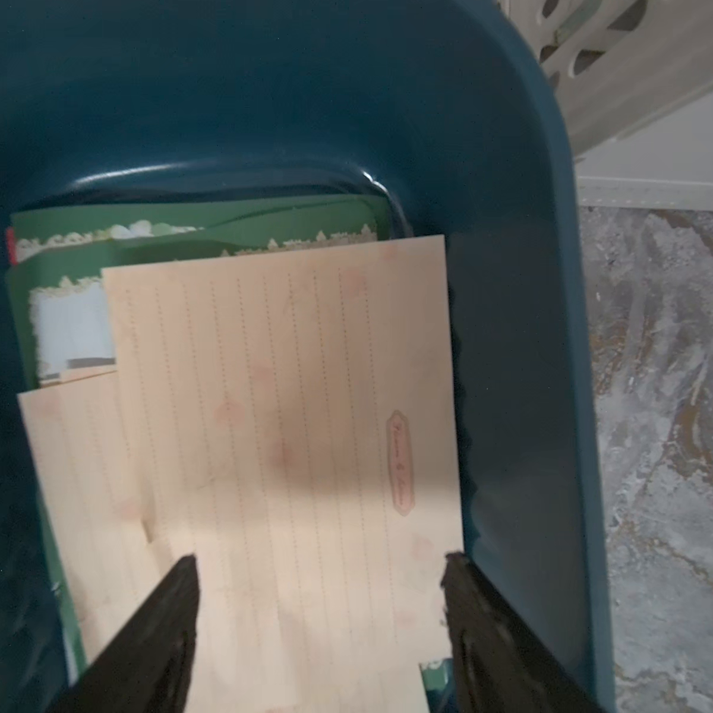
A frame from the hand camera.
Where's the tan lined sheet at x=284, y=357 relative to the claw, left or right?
left

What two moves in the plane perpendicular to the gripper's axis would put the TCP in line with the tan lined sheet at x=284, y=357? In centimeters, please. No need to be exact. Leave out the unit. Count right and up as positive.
[-1, 3]

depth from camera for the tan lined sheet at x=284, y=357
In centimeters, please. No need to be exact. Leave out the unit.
13

